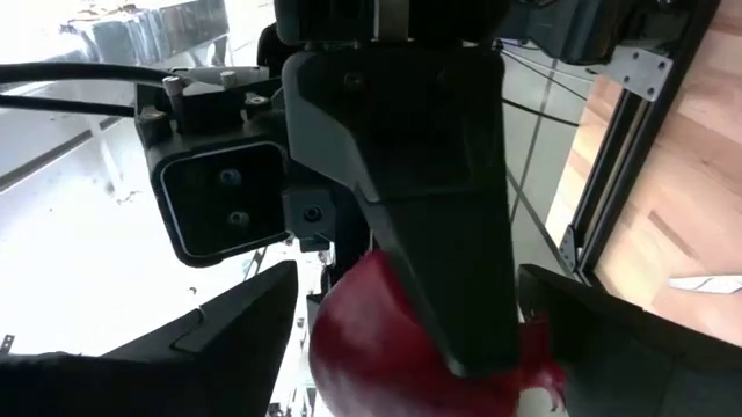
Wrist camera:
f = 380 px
<question>Looking at this frame, how far are the fingertips from the red fruit? Answer in a sentence.</question>
<answer>It's 0.041 metres.</answer>
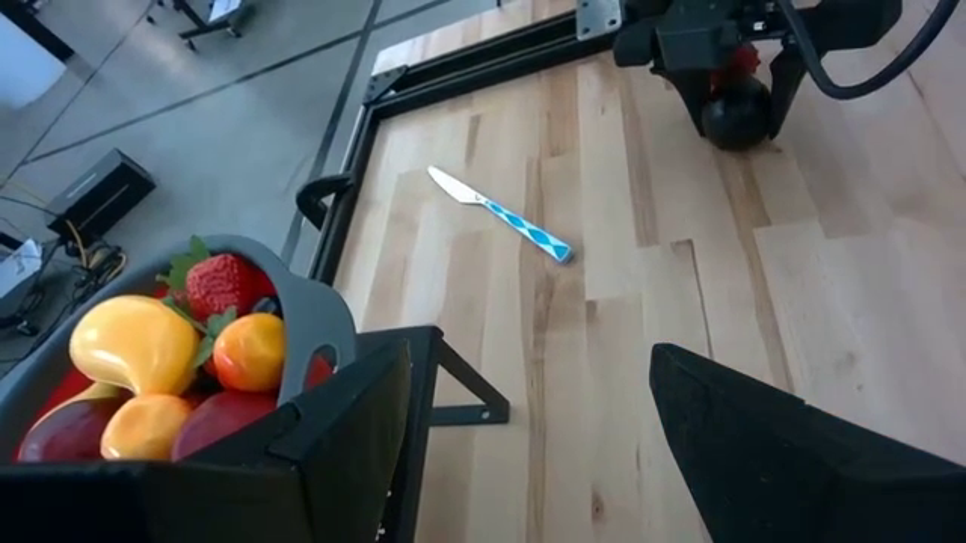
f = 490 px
<question>Looking at this frame, how far are the fingertips from the red fruit seen at 222,284? Answer in a sentence.</question>
<answer>It's 0.173 metres.</answer>
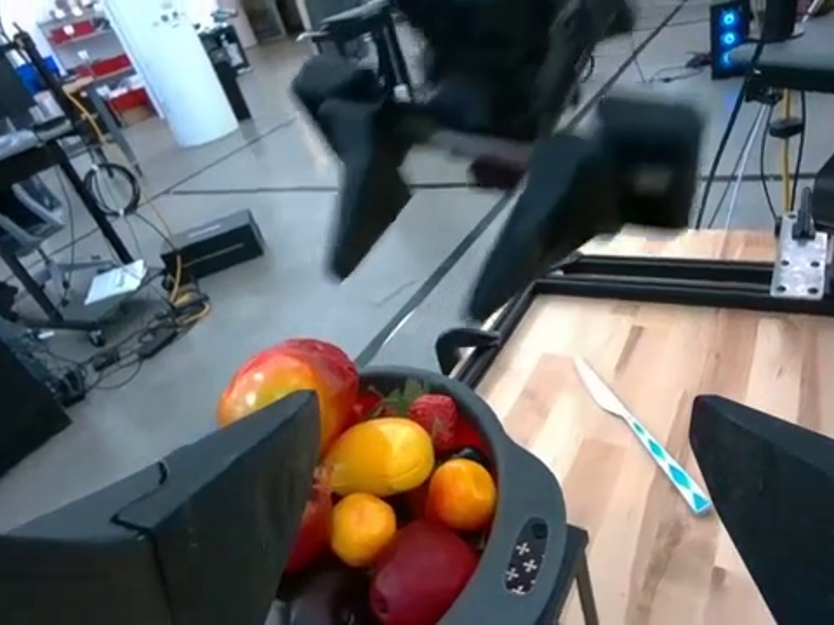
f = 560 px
<question>Looking at this frame, how far are the fingertips from the heaped fruit seen at 461,500? Answer in a sentence.</question>
<answer>It's 0.153 metres.</answer>
